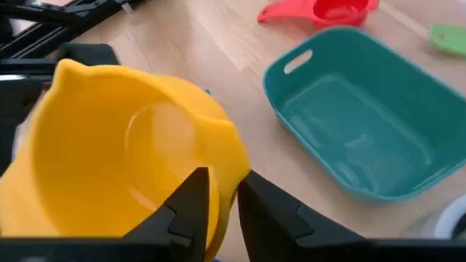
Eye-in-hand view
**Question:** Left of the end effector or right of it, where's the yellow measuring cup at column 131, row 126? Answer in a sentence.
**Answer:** The yellow measuring cup at column 131, row 126 is positioned to the gripper's left.

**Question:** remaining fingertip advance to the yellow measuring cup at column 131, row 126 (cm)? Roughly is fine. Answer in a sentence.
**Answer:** Projected onto the approach axis, the distance from the fingertips to the yellow measuring cup at column 131, row 126 comes to 3 centimeters.

